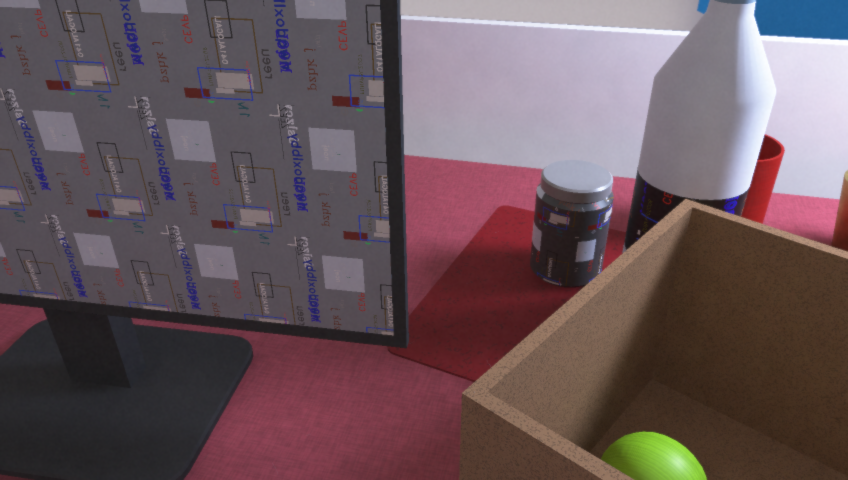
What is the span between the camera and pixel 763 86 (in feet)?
1.592

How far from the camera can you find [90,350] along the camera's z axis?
54.4 centimetres

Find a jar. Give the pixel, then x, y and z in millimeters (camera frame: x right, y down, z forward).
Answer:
(571,222), at (140, -17, 640)

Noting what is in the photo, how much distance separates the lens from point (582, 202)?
63.0 centimetres

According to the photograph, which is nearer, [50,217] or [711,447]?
[50,217]

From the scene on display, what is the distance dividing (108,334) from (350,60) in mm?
316

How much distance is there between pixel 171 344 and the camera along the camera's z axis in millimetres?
606

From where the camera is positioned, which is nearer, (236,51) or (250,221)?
(236,51)

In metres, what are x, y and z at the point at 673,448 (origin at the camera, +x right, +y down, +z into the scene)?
(0.157, 0.131, 0.423)

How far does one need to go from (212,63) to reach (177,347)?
0.312 m

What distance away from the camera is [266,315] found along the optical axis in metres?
0.477

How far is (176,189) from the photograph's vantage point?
432 mm

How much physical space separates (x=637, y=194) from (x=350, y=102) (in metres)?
0.291

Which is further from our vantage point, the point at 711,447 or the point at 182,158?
the point at 711,447

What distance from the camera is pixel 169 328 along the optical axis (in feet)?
2.050

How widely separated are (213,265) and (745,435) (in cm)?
41.8

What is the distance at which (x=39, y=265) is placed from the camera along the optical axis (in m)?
0.489

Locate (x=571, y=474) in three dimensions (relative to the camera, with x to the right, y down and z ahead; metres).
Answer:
(0.065, 0.104, 0.298)
